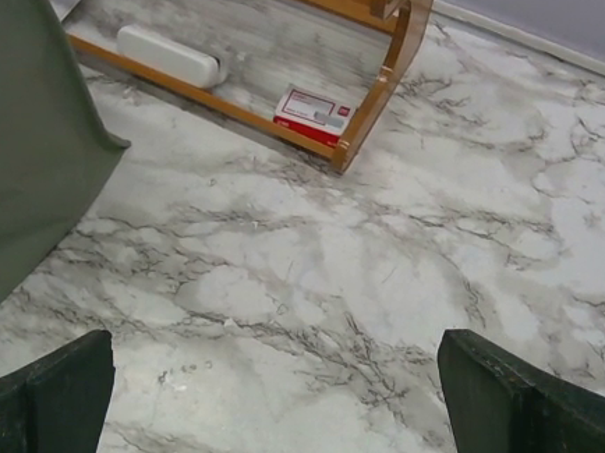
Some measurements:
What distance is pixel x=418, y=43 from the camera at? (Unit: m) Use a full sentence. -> Relative to the camera, pixel x=418, y=43 sits at a depth of 0.570 metres.
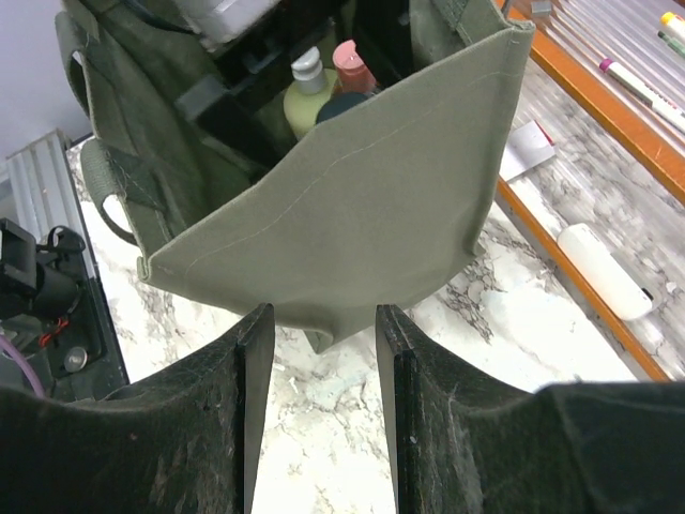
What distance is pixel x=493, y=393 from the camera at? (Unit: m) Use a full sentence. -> Relative to the camera, pixel x=493, y=393 sits at a depth of 0.071 metres.
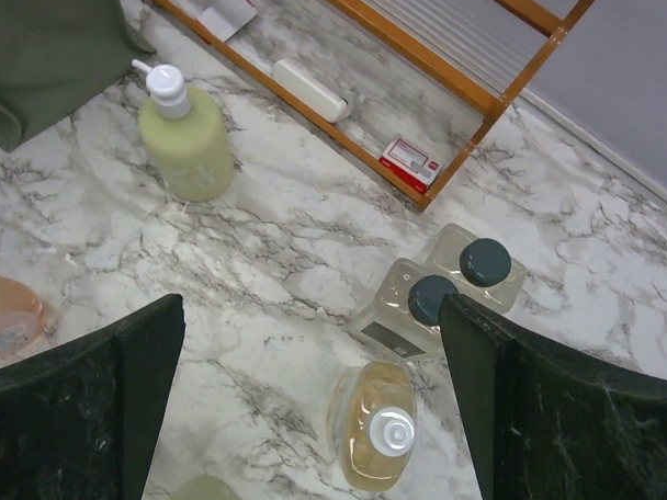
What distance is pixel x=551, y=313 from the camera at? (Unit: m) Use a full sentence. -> Relative to the camera, pixel x=551, y=313 sits at a depth of 0.502 metres.
